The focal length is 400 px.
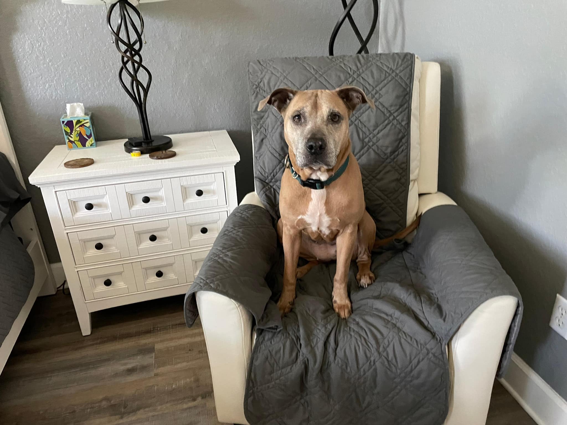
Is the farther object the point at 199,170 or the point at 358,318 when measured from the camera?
the point at 199,170

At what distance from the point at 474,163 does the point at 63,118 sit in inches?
68.6

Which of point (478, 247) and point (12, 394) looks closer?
point (478, 247)

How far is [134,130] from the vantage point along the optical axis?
1961 millimetres

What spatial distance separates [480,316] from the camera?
106cm

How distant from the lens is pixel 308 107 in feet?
4.02

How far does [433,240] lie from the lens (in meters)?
1.38

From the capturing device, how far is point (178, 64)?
74.4 inches

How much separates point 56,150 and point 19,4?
60cm

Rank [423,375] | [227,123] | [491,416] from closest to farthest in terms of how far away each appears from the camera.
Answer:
[423,375], [491,416], [227,123]

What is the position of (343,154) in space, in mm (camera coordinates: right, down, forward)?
(194, -187, 1297)

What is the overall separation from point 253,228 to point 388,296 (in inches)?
20.7

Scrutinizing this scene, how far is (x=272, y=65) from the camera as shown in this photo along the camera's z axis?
1.67 m

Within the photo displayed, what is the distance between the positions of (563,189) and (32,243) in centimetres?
219

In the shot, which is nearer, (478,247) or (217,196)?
(478,247)

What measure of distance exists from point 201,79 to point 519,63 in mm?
1335

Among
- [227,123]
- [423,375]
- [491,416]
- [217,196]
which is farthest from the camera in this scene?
[227,123]

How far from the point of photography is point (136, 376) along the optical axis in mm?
1574

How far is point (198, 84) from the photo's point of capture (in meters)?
1.94

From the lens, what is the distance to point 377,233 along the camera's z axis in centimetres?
166

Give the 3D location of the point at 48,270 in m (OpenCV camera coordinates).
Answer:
(-1.22, 0.30, 2.07)

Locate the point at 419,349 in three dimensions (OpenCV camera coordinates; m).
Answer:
(0.38, 0.39, 1.13)

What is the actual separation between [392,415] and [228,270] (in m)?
0.64
